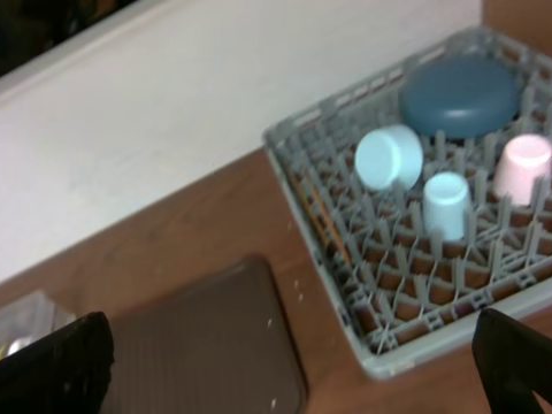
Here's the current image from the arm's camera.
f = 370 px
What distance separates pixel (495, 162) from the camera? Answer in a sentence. It's roughly 60.2 cm from the lens.
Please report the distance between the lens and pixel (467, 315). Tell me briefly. Close to 47.9 cm.
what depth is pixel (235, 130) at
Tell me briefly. 84.9 cm from the camera.
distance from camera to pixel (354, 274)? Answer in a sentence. Its depth is about 59.0 cm.
